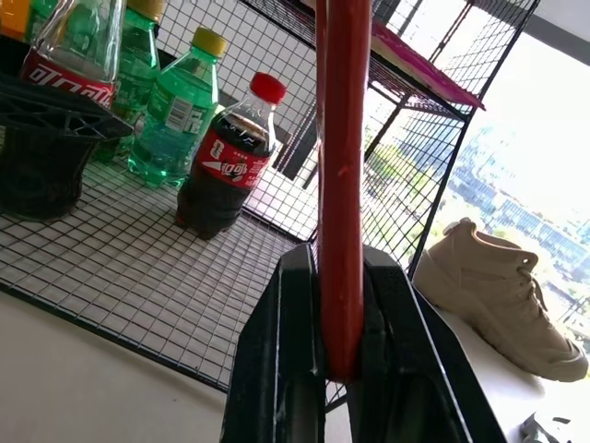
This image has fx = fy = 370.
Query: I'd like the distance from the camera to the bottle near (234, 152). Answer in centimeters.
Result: 30.2
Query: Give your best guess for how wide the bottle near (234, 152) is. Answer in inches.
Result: 2.3
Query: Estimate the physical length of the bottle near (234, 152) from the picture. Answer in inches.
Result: 5.8
